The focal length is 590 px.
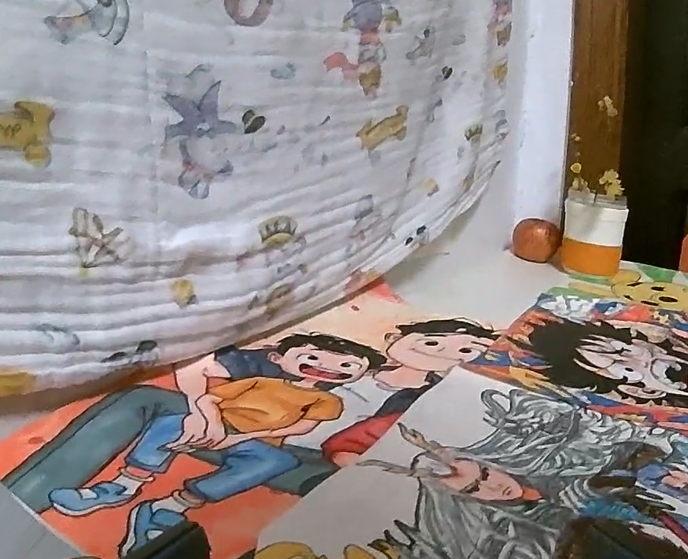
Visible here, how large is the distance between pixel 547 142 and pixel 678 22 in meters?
0.37

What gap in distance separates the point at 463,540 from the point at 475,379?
6.20 inches

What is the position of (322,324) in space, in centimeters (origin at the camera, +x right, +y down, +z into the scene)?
(-1.6, 3.4, 44.6)

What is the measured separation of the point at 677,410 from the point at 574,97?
1.812 ft

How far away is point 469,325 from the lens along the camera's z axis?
0.48m

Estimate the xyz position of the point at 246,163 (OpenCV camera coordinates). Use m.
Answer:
(-0.058, -0.070, 0.343)

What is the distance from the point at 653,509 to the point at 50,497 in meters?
0.26

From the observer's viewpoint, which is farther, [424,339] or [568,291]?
[568,291]

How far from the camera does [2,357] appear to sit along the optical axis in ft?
0.80

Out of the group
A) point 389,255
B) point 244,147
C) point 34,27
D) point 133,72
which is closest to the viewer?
point 34,27

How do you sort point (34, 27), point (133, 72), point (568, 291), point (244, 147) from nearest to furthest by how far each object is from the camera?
point (34, 27) < point (133, 72) < point (244, 147) < point (568, 291)

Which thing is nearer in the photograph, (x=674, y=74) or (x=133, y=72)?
(x=133, y=72)

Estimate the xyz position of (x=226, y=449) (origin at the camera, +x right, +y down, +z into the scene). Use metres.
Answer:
(-0.058, 0.081, 0.272)

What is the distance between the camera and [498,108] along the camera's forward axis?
65.2 centimetres

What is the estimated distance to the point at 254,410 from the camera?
313 millimetres

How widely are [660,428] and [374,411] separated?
0.561ft

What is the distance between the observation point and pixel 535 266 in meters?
0.73

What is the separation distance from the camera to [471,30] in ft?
1.88

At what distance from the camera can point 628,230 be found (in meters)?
0.94

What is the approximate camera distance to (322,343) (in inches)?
16.57

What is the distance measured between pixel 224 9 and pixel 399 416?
252 millimetres

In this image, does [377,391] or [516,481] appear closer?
[516,481]

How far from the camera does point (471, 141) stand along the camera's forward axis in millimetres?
579
